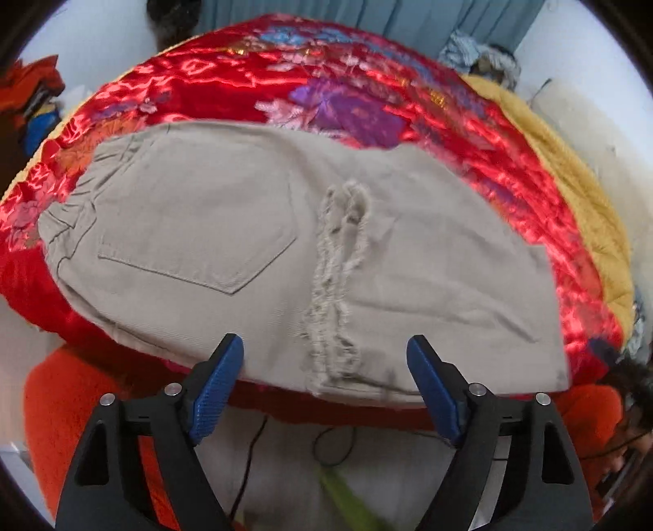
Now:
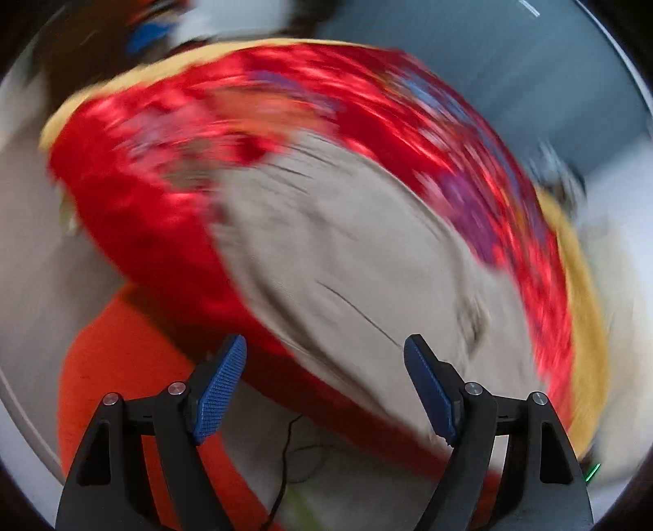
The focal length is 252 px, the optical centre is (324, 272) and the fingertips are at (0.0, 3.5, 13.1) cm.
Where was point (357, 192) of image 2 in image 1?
[150, 159]
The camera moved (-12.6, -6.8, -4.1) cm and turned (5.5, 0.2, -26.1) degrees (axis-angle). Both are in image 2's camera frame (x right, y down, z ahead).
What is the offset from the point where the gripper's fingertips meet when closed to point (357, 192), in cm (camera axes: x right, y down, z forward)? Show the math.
Same point in image 1: (150, 159)
Lens distortion: too large to triangulate
Depth by eye ≈ 22.2 cm
Right of the camera ≈ 3.0 cm
Down from the camera ≈ -7.3 cm
From the fingertips = (right, down, depth) - fingertips = (3.0, -7.3, 22.2) - (0.0, 3.5, 13.1) = (3.0, -10.8, 9.1) cm
Would closing now pinch that exact spot? no
